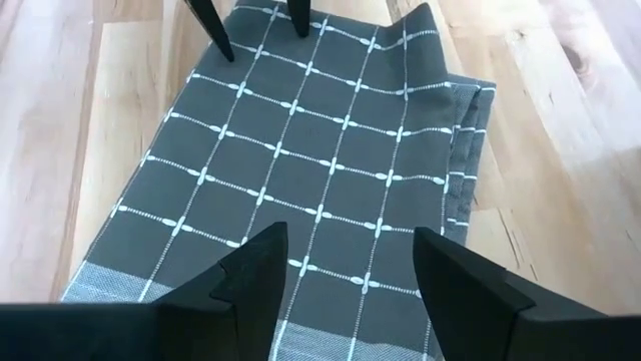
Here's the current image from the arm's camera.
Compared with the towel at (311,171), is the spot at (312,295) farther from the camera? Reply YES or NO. NO
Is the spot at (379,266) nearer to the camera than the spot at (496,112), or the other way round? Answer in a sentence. For the spot at (496,112) versus the spot at (379,266), closer to the camera is the spot at (379,266).
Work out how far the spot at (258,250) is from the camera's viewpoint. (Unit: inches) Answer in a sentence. From the lens, the spot at (258,250) is about 3.2 inches away.
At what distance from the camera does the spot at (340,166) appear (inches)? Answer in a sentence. The distance between the lens and the spot at (340,166) is 7.9 inches.
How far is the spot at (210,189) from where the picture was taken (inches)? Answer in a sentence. From the viewpoint of this photo, the spot at (210,189) is 7.5 inches away.
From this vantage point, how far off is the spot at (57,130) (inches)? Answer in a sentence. The depth of the spot at (57,130) is 8.0 inches.
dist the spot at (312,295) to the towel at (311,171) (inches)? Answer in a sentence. Measured point to point, the spot at (312,295) and the towel at (311,171) are 2.8 inches apart.
